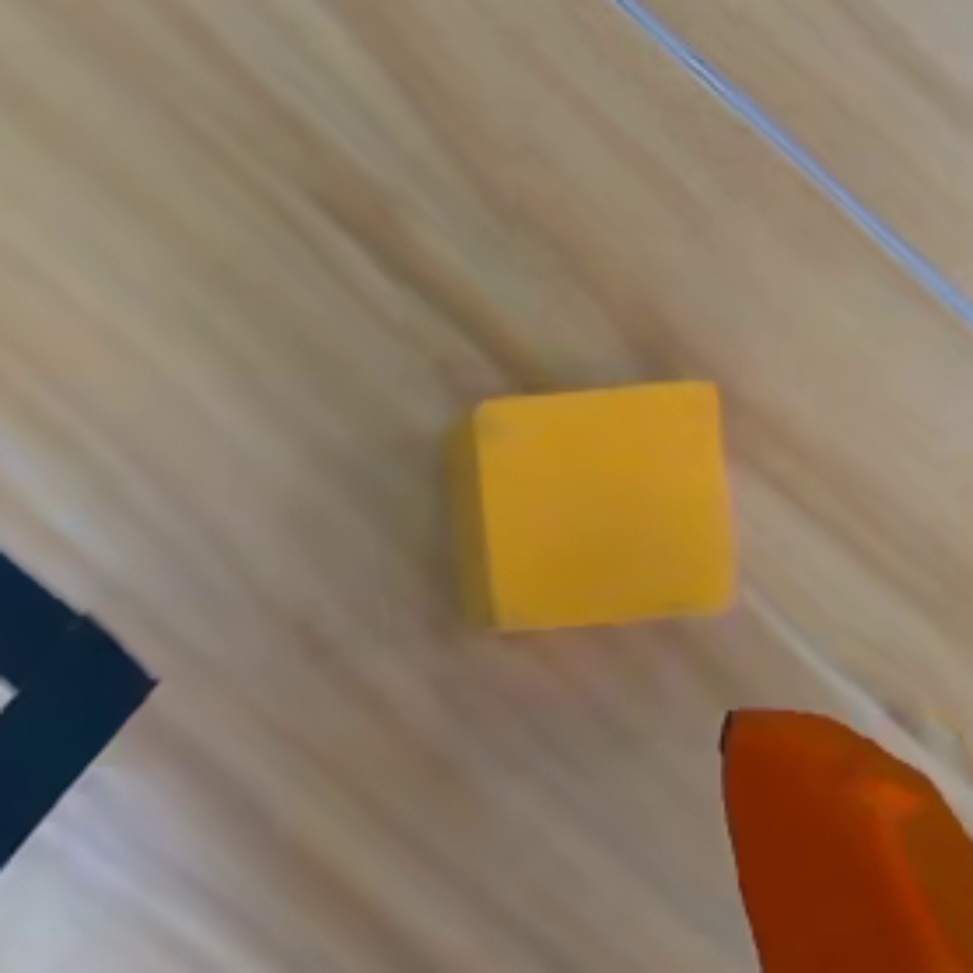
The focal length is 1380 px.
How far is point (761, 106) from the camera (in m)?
0.26
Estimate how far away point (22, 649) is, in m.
0.27
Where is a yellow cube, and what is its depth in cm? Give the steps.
Pixel: (589, 495)
Opposite edges: (581, 393), (601, 620)
Apparent span = √((601 - 581)² + (620 - 393)²) = 228 px
Actual span ≈ 3.7 cm
Distance from the camera = focal length · actual span / apparent span = 1380 · 3.7 / 228 = 22.4 cm
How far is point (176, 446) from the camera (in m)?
0.26
